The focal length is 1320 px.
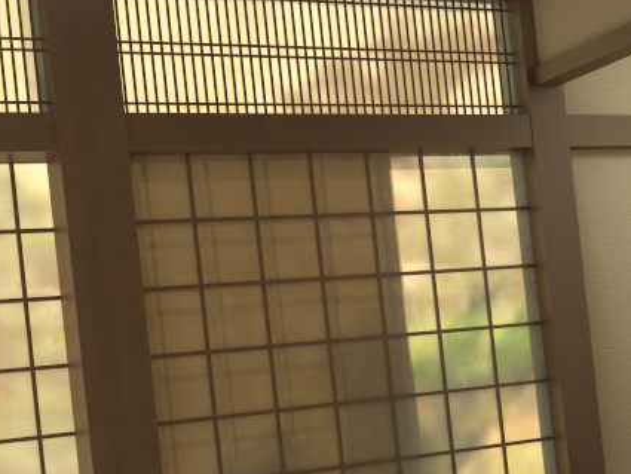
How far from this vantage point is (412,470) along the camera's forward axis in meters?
5.28

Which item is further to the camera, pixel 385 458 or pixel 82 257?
pixel 385 458

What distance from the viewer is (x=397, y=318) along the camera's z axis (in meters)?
5.35

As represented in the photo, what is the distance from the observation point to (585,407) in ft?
18.3

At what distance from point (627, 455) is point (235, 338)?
6.28 ft

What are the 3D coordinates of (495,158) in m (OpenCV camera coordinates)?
(0.77, -0.34, 5.67)

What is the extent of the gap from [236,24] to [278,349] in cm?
127

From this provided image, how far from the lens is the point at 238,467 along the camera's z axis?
4.97 metres

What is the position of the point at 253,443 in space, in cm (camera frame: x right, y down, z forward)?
(-24, 79, 501)

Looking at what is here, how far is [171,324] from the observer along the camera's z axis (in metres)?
4.94

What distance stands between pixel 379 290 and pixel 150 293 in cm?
96

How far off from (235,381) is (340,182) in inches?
36.5

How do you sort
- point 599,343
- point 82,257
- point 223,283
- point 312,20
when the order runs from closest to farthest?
point 82,257 → point 223,283 → point 312,20 → point 599,343

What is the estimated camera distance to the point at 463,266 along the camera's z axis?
18.1ft

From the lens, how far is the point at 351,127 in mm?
5292

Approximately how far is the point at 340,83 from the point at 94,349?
1517mm

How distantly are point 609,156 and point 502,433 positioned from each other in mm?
1371

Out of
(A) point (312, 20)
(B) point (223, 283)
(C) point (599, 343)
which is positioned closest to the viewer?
(B) point (223, 283)

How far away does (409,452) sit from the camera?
17.3 feet

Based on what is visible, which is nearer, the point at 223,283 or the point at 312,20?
the point at 223,283

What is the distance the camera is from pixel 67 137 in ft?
15.7

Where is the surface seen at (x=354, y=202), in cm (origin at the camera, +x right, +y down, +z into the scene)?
(16, -13, 535)
